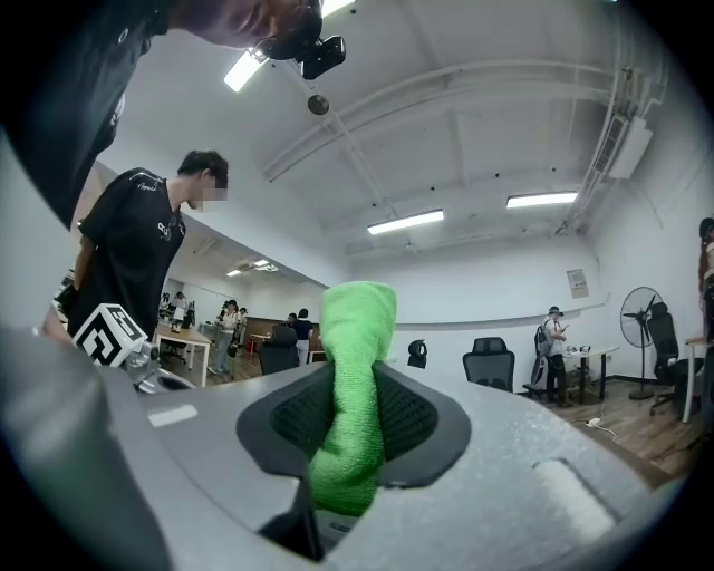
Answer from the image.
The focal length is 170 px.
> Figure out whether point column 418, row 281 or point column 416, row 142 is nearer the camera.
point column 416, row 142
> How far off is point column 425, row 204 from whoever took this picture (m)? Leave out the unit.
2.65
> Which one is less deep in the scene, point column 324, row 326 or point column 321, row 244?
point column 324, row 326
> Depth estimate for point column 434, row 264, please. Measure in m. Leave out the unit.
3.37
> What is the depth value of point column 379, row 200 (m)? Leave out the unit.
2.63
